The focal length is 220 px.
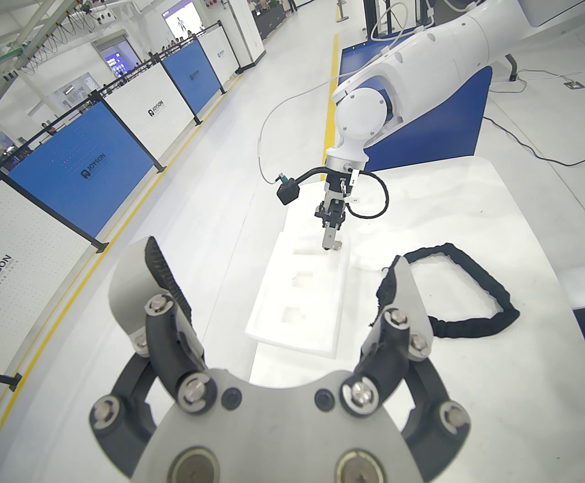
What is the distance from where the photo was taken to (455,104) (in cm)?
58.4

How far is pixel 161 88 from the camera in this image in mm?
3311

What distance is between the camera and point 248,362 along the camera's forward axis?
113.5 centimetres

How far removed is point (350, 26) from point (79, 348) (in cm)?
670.8

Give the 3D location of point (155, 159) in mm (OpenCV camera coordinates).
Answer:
(-1858, -1275, 3193)

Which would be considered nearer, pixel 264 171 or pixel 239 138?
pixel 264 171

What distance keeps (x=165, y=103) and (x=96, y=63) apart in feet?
7.996

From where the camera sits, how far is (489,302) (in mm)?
389

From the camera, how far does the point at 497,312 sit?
375 millimetres

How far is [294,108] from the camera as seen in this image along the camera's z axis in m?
2.833

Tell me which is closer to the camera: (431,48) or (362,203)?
(431,48)

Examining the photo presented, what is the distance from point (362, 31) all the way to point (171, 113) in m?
3.725

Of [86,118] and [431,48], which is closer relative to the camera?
[431,48]

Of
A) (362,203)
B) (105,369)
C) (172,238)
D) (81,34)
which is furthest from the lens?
(81,34)

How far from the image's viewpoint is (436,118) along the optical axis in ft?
2.046

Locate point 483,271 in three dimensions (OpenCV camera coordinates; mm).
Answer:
(393, 50, 402)

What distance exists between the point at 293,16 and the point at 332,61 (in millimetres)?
5105

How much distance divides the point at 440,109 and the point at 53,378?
110.97 inches

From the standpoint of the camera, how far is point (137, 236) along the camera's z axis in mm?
2362

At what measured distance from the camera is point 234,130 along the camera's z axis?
3.146 meters

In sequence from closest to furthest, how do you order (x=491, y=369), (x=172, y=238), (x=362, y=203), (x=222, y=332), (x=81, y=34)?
(x=491, y=369) → (x=362, y=203) → (x=222, y=332) → (x=172, y=238) → (x=81, y=34)

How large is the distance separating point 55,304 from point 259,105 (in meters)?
3.650

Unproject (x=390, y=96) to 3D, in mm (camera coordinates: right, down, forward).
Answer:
(177, -239, 340)
